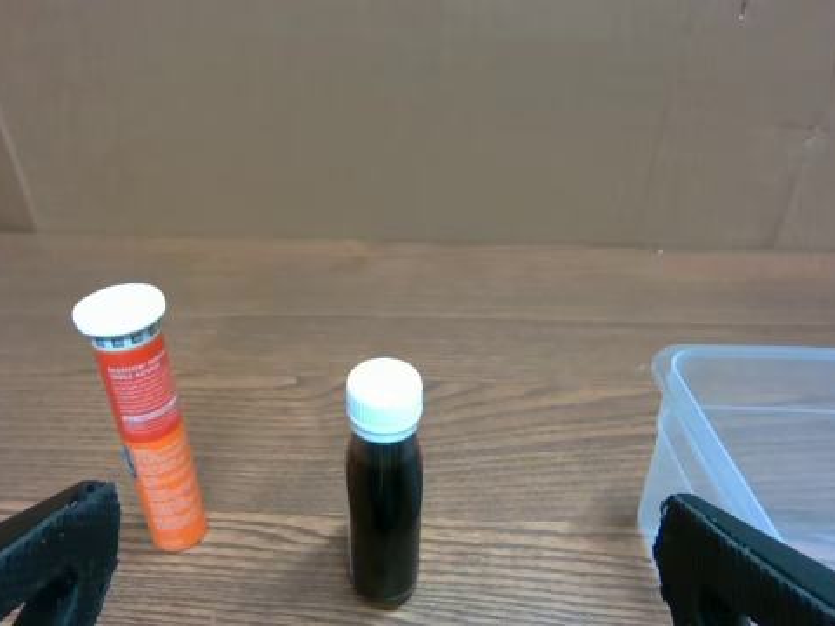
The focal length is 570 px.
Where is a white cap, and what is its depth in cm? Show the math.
Pixel: (381, 383)
Edge pixels: (384, 359), (384, 442)
Size in pixels = 442 - 359 = 83 px
Actual size ≈ 3.3 cm
Distance from the camera = focal length * actual size / size in pixels = 570 * 3.3 / 83 = 22.7 cm
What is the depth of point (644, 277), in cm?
54.2
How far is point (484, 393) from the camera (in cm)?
38.7
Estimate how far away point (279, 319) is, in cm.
47.2
